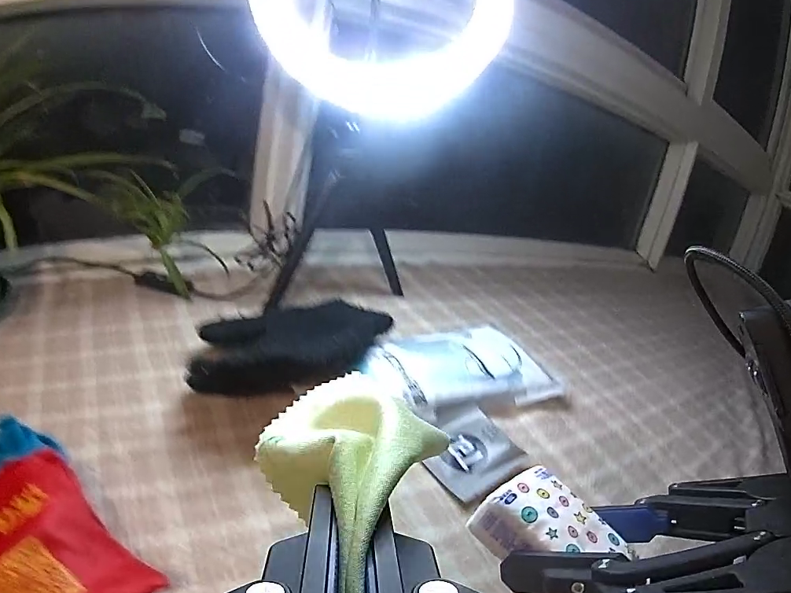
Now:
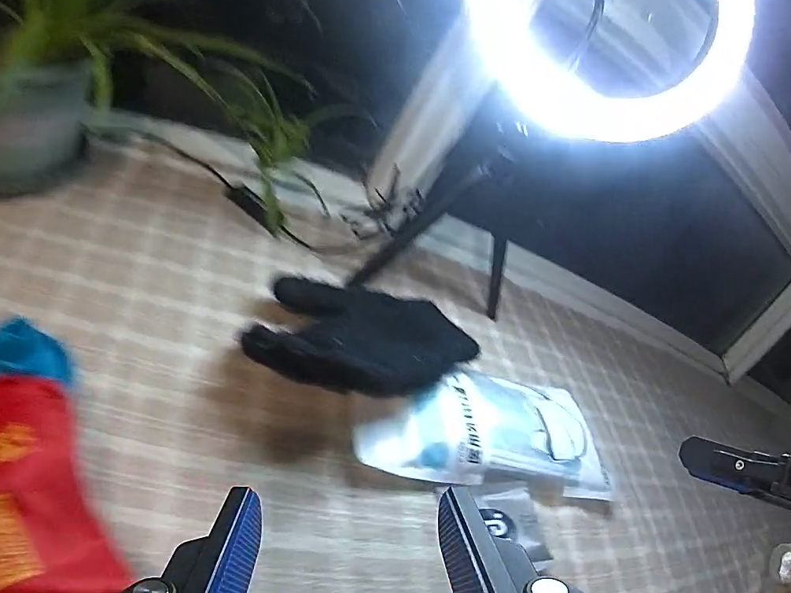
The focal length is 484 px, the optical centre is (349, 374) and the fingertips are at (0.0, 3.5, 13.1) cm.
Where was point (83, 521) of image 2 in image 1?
[109, 545]
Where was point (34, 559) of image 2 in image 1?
[75, 580]
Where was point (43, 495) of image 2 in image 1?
[67, 530]
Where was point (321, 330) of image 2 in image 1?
[251, 350]
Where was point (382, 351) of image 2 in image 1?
[306, 347]
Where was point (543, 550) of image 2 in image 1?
[516, 450]
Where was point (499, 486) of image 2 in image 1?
[453, 414]
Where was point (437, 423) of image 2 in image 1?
[377, 386]
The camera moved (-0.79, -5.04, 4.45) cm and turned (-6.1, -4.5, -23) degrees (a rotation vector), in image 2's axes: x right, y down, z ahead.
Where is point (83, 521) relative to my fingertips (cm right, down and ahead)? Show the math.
In image 1: (109, 545)
Lens distortion: too large to triangulate
Depth ≈ 17.8 cm
Right of the camera ≈ -11.4 cm
Down from the camera ≈ 6.3 cm
Offset = (right, down, depth) - fingertips = (-11.4, 6.3, 17.8) - (0.0, 3.5, 13.1) = (-11.4, 2.8, 4.7) cm
Is that point where the fingertips would close? no
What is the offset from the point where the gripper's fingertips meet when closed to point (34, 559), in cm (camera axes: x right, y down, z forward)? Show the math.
In image 1: (75, 580)
Lens distortion: too large to triangulate
Depth ≈ 14.6 cm
Right of the camera ≈ -12.0 cm
Down from the camera ≈ 7.1 cm
Offset = (right, down, depth) - fingertips = (-12.0, 7.1, 14.6) - (0.0, 3.5, 13.1) = (-12.0, 3.6, 1.5) cm
Is that point where the fingertips would close? no
